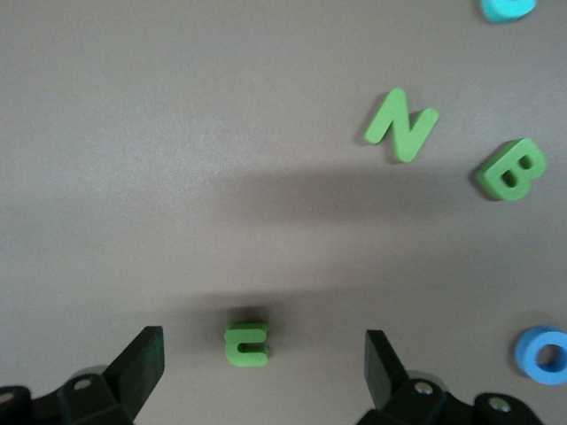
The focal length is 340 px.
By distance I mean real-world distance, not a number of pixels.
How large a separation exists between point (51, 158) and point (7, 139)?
0.026 metres

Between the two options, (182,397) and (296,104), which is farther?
(182,397)

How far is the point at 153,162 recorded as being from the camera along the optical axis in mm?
191

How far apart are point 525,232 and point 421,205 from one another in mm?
64

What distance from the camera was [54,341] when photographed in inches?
7.99

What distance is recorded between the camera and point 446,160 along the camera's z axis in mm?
192

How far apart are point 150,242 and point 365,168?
12.9cm

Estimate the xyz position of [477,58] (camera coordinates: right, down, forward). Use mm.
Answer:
(104, -86, 185)

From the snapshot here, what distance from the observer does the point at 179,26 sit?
0.182 m

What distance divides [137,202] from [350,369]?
15.9cm

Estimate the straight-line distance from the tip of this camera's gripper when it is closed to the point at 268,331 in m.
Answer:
0.040

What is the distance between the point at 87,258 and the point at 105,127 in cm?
7.5

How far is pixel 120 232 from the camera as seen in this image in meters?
0.195

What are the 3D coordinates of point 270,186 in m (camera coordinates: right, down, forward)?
(-0.009, -0.017, 0.193)

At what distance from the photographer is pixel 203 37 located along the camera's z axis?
183mm

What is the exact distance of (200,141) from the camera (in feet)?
0.622

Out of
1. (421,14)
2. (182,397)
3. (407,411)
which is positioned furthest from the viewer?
(182,397)

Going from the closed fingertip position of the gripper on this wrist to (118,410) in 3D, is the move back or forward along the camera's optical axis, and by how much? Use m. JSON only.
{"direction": "back", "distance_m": 0.078}

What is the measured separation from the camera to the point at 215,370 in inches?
8.10

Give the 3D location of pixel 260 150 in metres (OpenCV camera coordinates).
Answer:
(-0.015, -0.036, 0.190)

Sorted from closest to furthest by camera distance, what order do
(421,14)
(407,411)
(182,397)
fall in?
1. (407,411)
2. (421,14)
3. (182,397)

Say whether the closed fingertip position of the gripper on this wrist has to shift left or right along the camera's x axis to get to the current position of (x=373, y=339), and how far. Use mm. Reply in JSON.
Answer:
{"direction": "right", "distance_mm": 45}

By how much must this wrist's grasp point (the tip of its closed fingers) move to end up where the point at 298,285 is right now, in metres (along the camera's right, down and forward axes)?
(0.017, -0.022, 0.035)

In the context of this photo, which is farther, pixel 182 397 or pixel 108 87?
pixel 182 397

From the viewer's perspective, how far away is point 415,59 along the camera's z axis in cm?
18.5

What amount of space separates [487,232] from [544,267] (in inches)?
1.61

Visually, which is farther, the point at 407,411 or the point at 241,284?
the point at 241,284
